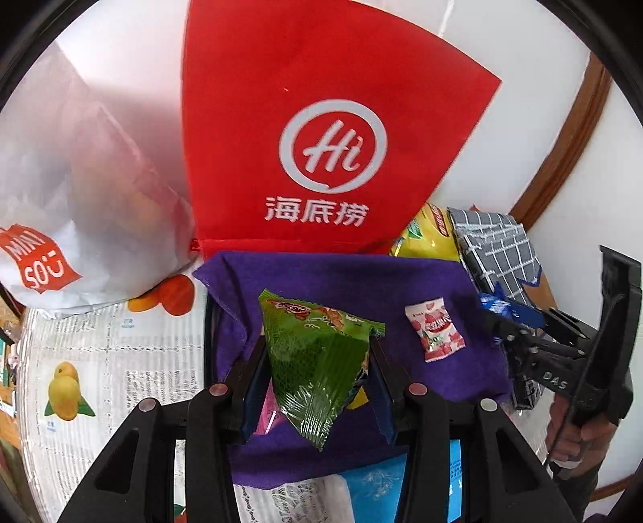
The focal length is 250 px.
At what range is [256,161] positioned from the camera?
16.6cm

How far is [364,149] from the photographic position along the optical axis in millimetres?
172

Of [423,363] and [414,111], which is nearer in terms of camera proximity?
[414,111]

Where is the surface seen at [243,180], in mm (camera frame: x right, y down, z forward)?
(-58, -78, 178)

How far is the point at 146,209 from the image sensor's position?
0.17 meters

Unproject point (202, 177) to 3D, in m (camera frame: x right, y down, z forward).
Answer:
(-0.089, -0.079, 0.164)

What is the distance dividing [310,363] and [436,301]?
0.25 metres

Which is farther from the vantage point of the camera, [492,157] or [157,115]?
[492,157]

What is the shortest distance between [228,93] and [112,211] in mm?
120

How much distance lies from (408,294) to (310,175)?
0.19m

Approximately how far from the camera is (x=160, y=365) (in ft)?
0.62

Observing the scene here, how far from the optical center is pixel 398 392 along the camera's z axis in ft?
0.24

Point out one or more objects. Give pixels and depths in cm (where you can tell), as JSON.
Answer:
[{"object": "small strawberry candy", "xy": [436, 332], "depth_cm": 25.8}, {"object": "counter", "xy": [121, 362], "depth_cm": 17.6}, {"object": "purple cloth", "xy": [330, 278], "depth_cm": 27.8}, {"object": "white bag", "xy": [80, 201]}, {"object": "green snack pack", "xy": [318, 362], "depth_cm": 9.2}]

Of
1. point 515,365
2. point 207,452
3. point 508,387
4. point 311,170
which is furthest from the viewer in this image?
point 515,365

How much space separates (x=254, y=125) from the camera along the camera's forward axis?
5.53 inches

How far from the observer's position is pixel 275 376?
0.10 metres

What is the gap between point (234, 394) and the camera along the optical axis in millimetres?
73

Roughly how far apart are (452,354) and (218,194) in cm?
30.9
